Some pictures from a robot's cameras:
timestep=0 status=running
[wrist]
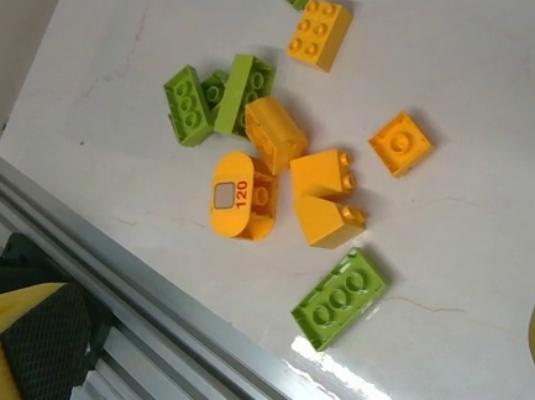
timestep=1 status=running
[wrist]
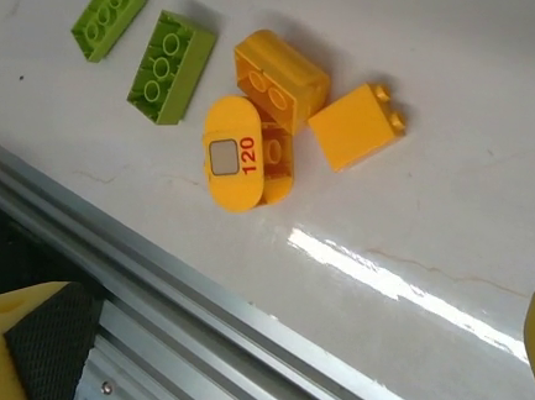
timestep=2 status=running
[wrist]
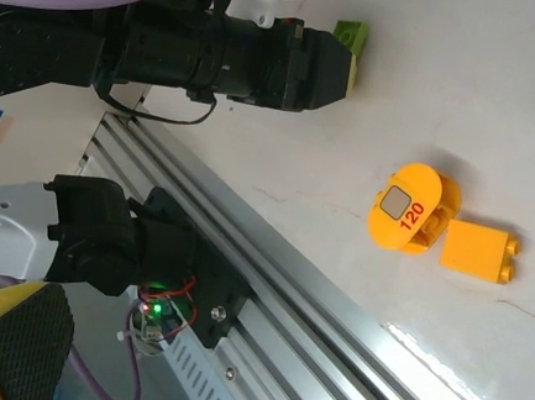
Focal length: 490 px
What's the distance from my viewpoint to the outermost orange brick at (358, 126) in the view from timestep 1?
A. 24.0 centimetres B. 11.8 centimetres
A
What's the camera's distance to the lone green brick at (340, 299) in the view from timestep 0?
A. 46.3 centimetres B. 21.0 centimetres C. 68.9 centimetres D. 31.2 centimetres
D
